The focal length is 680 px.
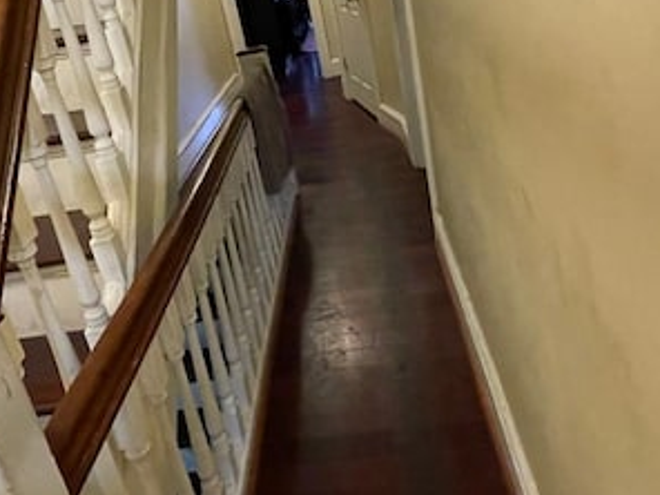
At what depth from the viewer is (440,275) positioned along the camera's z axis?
2.79m

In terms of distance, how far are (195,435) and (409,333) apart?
1078mm

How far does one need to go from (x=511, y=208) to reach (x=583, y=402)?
41 centimetres

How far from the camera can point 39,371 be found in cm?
134

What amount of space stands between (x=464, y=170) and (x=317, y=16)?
4.44m

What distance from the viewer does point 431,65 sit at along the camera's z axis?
2283 mm

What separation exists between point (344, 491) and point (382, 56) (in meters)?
3.02

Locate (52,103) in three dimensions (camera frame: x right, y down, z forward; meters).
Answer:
(-0.49, -0.25, 1.16)

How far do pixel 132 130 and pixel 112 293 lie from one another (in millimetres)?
408

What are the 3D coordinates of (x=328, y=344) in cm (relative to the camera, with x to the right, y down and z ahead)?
(-1, 34, 254)

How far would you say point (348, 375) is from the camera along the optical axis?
236 centimetres

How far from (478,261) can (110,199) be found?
3.42 ft

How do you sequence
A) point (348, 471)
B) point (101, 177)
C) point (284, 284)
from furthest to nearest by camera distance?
point (284, 284), point (348, 471), point (101, 177)

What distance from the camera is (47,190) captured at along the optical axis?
3.56ft

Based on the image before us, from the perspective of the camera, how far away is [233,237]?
2185 mm

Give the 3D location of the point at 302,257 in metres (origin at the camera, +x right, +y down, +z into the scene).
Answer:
(-0.13, 0.03, 3.17)

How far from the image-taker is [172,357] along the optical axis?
143 centimetres

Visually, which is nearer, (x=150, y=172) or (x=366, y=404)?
(x=150, y=172)

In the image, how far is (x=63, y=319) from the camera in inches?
60.4

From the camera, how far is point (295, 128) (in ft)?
16.6

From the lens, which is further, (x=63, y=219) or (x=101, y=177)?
(x=101, y=177)

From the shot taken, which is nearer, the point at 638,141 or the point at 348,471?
the point at 638,141

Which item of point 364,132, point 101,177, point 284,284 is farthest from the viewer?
point 364,132
